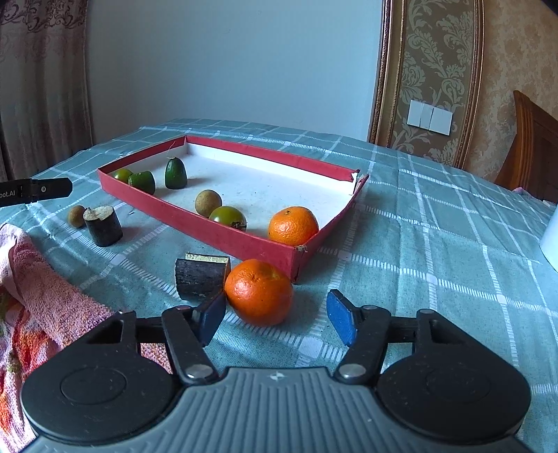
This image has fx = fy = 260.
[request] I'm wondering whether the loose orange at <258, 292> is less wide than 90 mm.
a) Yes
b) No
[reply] a) Yes
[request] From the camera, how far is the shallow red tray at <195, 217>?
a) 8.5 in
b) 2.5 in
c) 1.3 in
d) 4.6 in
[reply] a) 8.5 in
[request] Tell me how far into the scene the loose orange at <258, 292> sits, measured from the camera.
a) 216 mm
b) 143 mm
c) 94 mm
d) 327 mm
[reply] b) 143 mm
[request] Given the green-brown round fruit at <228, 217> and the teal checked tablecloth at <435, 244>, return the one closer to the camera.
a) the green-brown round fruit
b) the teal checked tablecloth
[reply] a) the green-brown round fruit
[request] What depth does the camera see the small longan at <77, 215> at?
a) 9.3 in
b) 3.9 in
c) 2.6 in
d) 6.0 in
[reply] a) 9.3 in
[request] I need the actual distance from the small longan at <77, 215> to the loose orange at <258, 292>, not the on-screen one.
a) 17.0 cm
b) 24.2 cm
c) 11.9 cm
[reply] b) 24.2 cm
